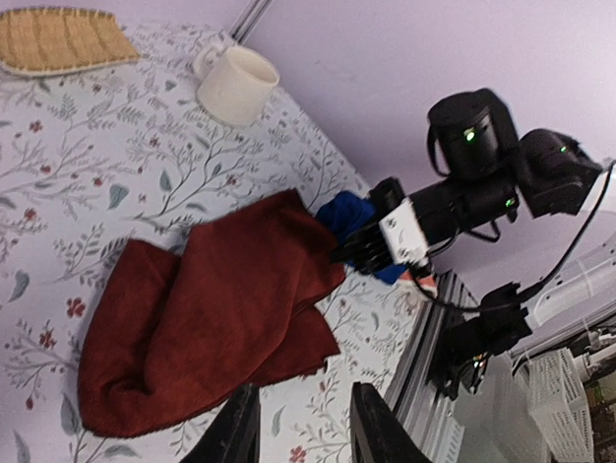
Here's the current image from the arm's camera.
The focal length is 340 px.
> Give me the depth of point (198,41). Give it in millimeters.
The depth is 549 mm.
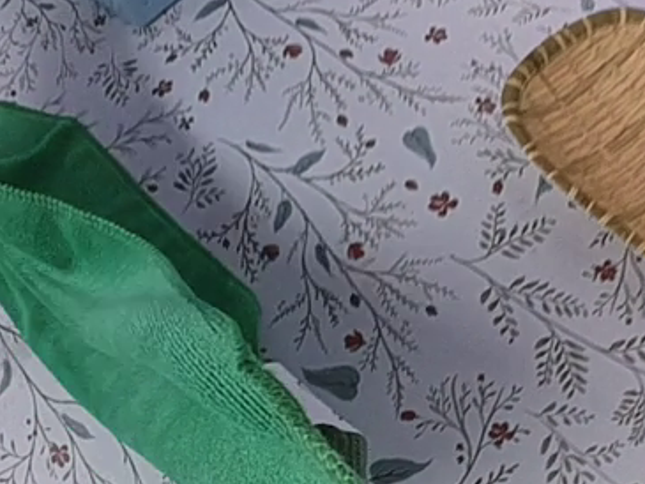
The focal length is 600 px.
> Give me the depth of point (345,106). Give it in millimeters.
The depth is 406 mm.
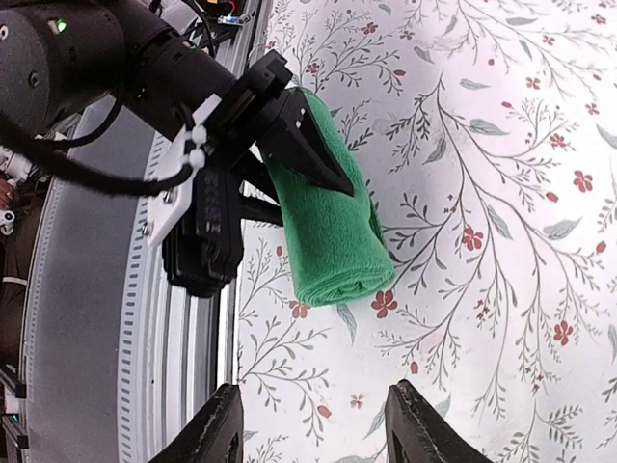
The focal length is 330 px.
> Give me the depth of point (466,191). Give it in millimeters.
The depth is 211 mm.
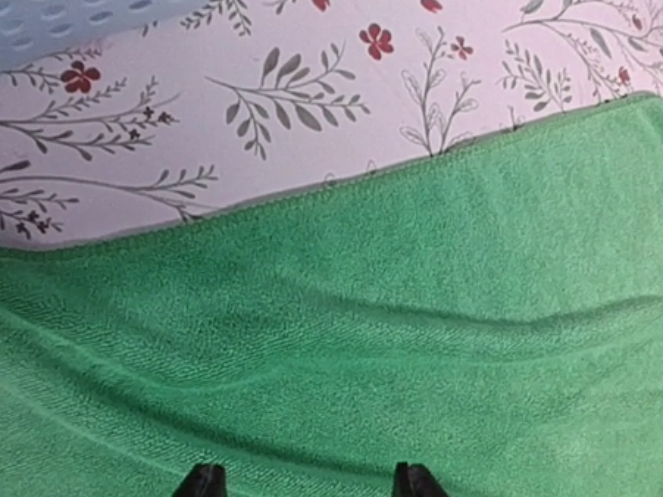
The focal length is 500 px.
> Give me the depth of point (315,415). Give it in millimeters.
The depth is 195 mm.
